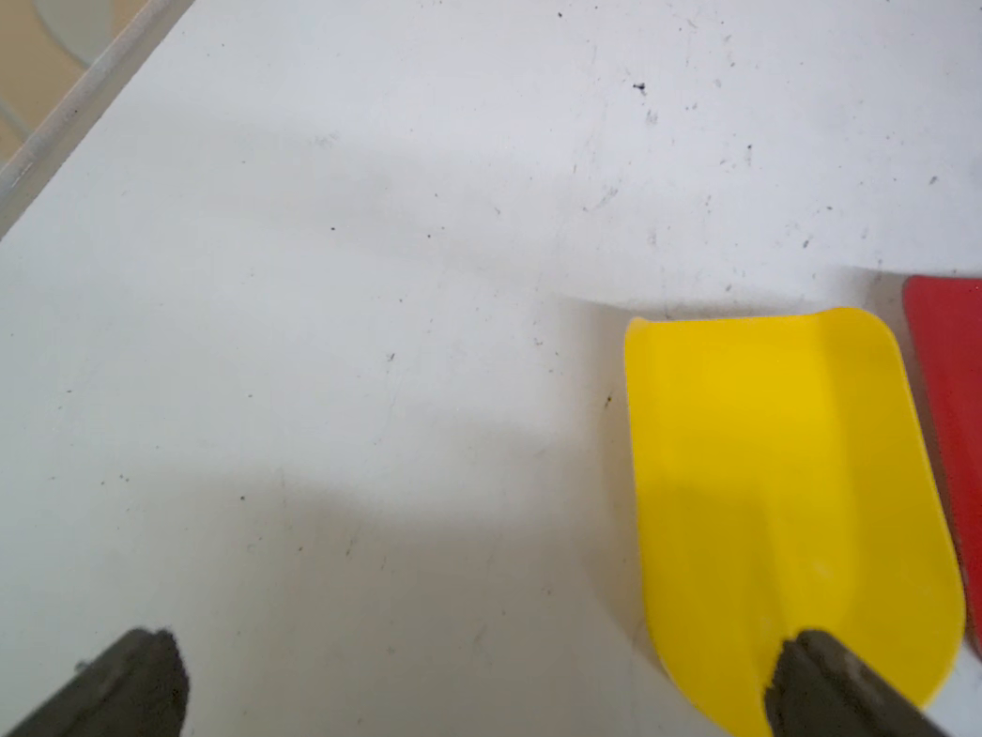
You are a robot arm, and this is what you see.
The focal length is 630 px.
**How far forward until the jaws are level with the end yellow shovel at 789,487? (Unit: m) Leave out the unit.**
0.049

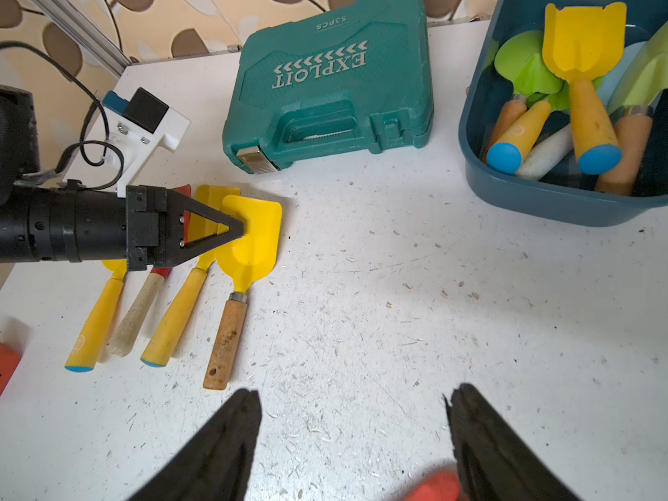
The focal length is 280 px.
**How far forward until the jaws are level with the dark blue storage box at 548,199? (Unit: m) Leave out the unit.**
0.145

